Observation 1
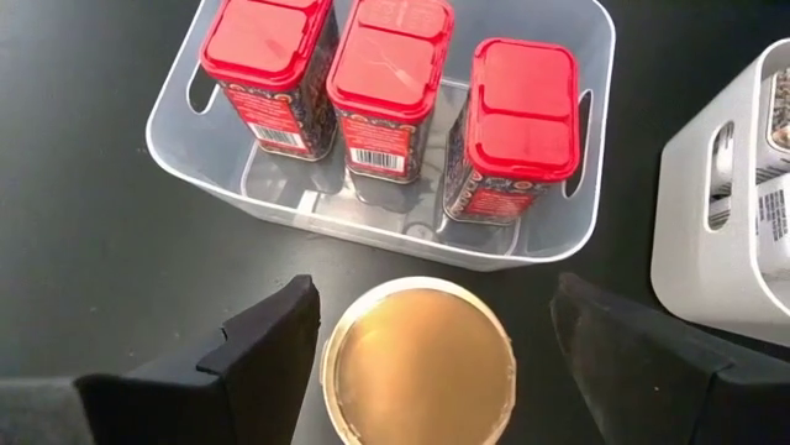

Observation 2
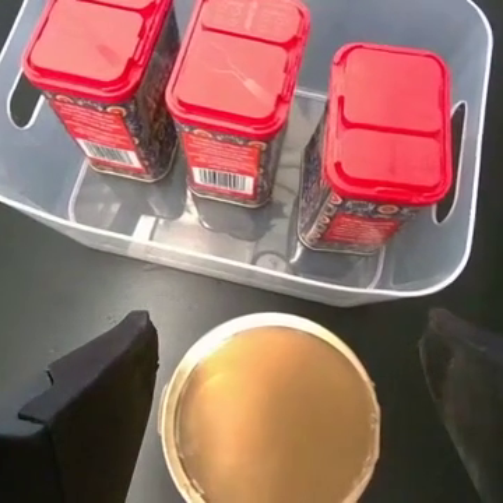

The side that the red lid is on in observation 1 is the right.
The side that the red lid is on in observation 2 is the right.
